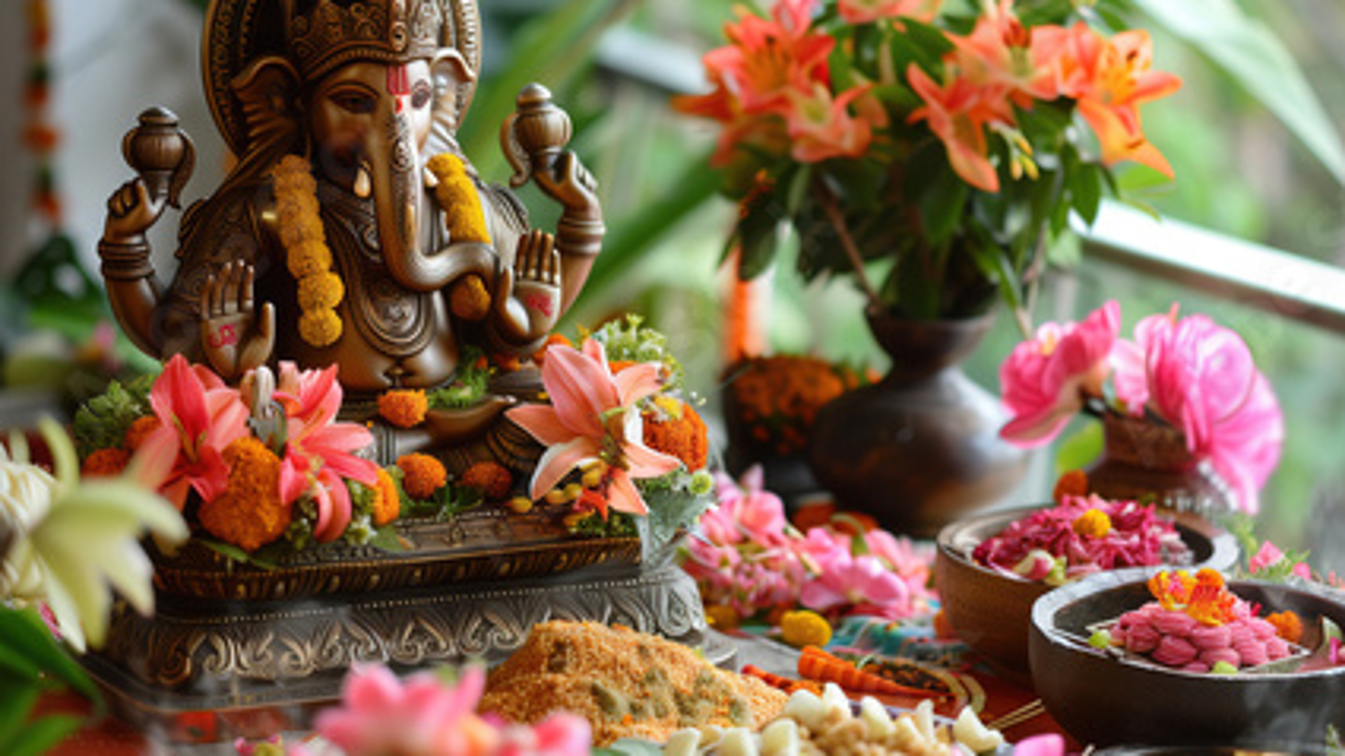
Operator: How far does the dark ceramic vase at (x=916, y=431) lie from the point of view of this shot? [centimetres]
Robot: 152.4 cm
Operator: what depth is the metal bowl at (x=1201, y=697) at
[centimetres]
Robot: 115.1 cm
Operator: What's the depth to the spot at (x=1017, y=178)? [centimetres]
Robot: 148.6 cm
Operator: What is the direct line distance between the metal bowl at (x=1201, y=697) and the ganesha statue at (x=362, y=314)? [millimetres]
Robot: 429 mm
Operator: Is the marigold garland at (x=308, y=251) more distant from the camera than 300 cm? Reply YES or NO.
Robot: NO
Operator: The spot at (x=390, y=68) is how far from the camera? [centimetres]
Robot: 128.8 cm
